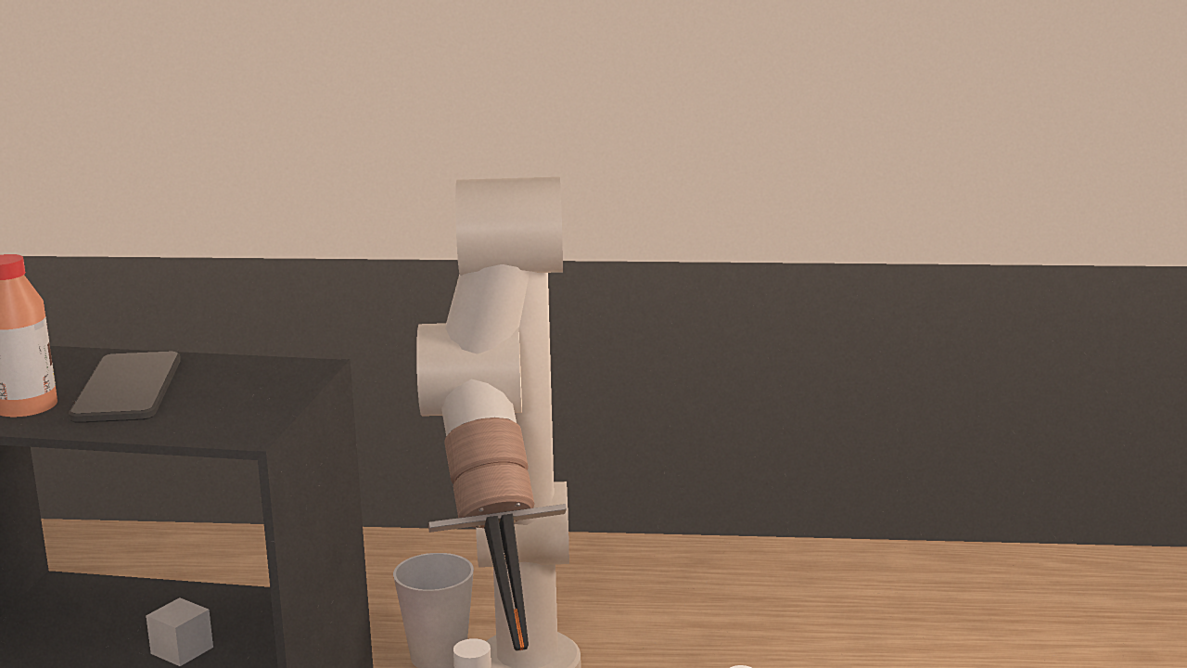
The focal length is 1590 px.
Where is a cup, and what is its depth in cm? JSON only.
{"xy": [434, 608], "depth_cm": 178.4}
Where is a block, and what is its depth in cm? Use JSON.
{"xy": [179, 631], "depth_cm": 137.6}
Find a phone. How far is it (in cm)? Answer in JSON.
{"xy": [125, 387], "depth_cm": 134.4}
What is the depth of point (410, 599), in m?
1.787
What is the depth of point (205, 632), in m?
1.402
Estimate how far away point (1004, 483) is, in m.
4.115
